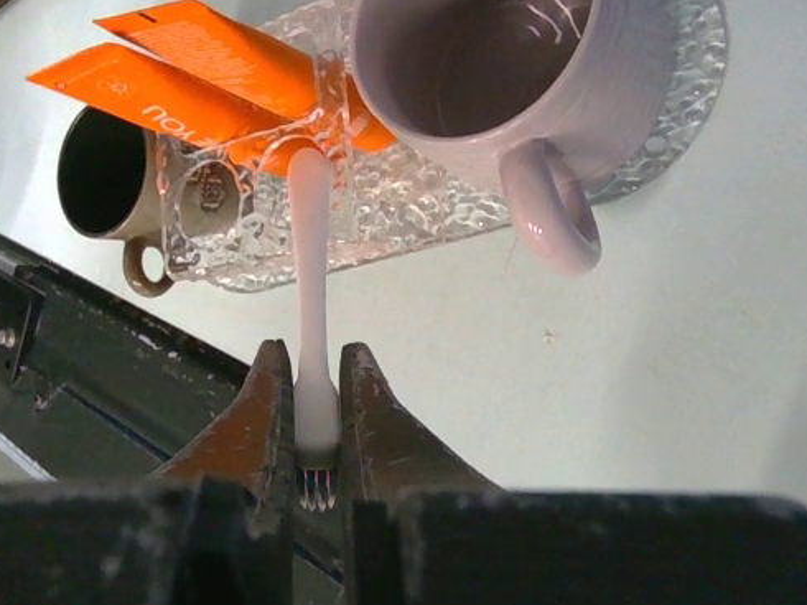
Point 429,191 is 0 millimeters above the table.
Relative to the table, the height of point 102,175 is 73 millimeters.
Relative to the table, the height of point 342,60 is 85 millimeters.
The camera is 300 millimeters above the table.
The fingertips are 177 millimeters off the table.
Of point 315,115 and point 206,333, point 315,115 is higher.
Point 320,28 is 85 millimeters above the table.
